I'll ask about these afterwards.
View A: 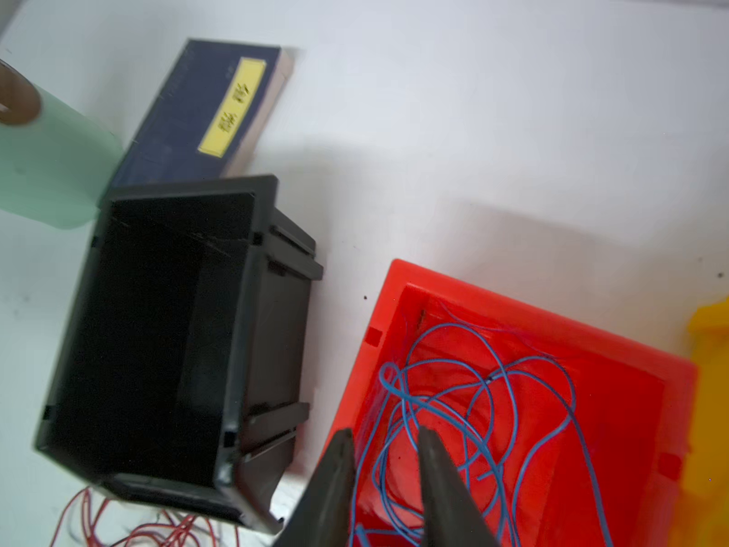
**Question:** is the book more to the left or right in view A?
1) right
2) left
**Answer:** 2)

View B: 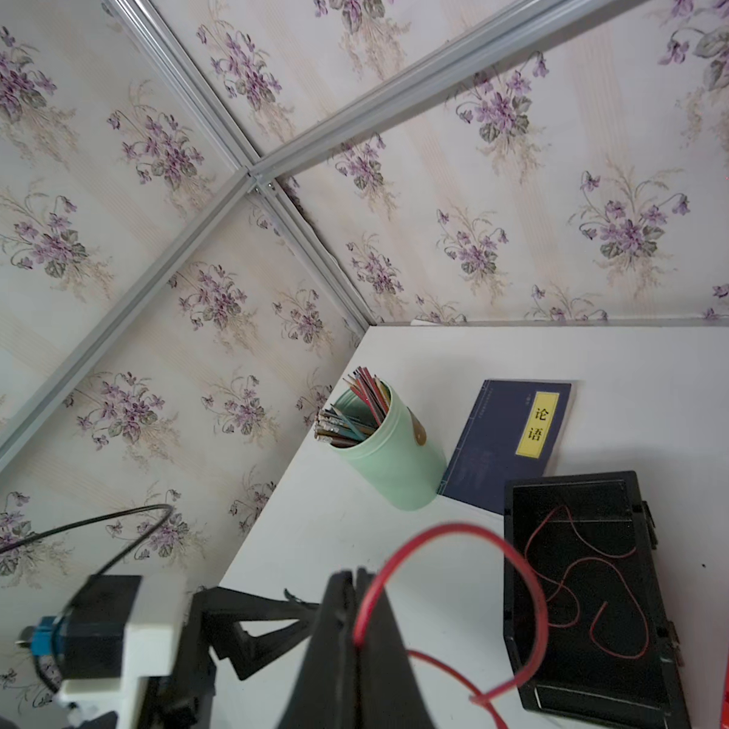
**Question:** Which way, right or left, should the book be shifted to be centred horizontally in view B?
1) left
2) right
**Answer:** 1)

